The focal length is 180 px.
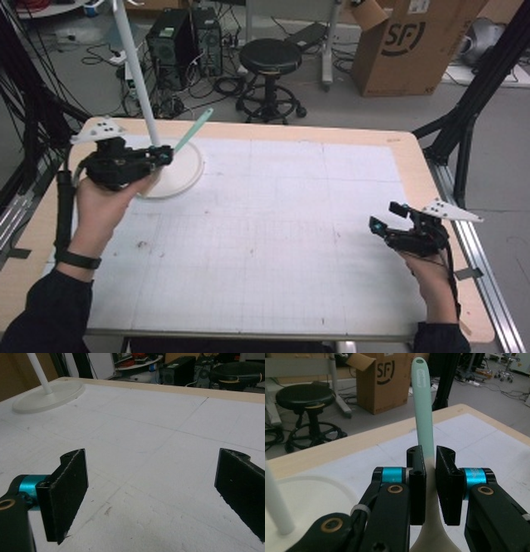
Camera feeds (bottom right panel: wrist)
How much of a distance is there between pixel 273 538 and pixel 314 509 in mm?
59

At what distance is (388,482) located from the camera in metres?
0.079

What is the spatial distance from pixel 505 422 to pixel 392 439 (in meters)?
2.098

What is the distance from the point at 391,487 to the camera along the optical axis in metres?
0.069

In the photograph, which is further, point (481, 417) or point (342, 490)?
point (481, 417)

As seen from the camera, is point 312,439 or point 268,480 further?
point 312,439

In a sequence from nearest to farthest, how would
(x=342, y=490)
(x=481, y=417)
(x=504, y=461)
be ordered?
(x=342, y=490), (x=504, y=461), (x=481, y=417)

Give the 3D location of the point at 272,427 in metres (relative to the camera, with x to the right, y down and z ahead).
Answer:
(-0.980, -0.193, 1.492)

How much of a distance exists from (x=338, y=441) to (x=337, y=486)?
0.173 m

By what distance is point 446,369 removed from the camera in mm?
1363

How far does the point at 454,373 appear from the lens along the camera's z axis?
54.89 inches

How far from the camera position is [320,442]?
1.304 metres

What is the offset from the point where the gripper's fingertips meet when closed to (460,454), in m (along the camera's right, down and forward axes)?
(0.148, -0.002, 0.348)

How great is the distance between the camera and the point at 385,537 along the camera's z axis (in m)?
0.047

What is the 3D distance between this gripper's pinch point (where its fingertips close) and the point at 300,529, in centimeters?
24.5

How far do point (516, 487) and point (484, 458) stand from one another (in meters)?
0.102

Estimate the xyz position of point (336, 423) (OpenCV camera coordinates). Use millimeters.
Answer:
(-545, -258, 1668)

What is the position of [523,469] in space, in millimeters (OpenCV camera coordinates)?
(326, 44, 439)

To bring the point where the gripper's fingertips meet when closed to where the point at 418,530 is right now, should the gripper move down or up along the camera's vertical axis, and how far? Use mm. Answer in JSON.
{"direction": "down", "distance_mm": 119}

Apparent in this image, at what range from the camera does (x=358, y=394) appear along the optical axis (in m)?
1.914

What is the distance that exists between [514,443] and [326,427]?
133.2 centimetres

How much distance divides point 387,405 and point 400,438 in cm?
154.1

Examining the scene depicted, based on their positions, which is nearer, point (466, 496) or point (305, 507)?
point (466, 496)

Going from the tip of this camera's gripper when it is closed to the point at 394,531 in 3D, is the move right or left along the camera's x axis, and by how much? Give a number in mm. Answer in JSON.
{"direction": "left", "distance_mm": 19}

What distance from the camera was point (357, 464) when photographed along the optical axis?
15.59 inches

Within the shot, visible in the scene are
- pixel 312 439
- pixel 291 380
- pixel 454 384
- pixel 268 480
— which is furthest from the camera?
pixel 454 384

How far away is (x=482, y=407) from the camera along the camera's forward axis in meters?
2.352
